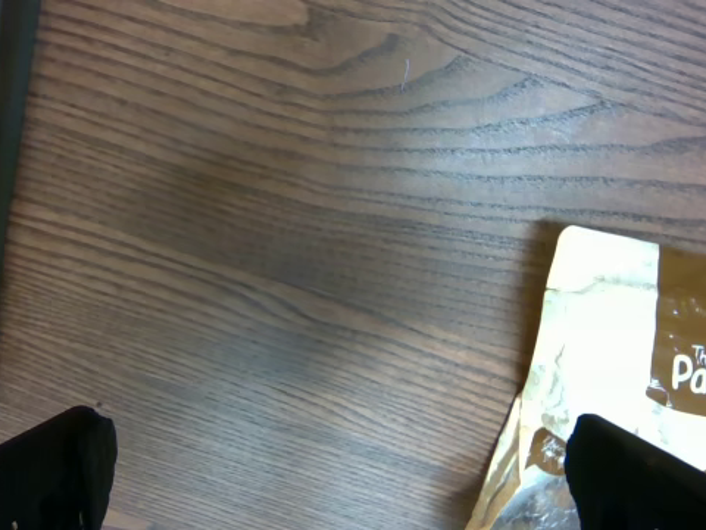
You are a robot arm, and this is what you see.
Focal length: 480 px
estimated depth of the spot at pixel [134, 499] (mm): 267
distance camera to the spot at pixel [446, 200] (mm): 223
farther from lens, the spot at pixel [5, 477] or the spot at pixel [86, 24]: spot at pixel [86, 24]
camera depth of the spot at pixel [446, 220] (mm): 225
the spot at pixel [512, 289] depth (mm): 232
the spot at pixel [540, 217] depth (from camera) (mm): 224
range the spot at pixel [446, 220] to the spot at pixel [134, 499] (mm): 233
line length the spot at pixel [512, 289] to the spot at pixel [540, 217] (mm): 36
